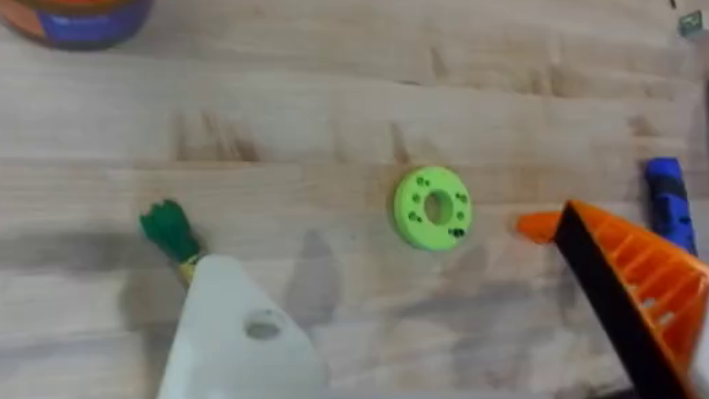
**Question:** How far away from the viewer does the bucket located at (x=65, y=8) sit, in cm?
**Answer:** Roughly 33.3cm.

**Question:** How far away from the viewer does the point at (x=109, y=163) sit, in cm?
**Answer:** Roughly 40.4cm.

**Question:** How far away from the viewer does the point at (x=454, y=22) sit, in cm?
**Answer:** Roughly 63.3cm.

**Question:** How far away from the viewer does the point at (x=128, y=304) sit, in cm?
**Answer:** Roughly 38.8cm.

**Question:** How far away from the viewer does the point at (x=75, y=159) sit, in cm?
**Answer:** Roughly 39.2cm.

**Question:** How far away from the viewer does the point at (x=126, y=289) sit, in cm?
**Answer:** Roughly 38.9cm.

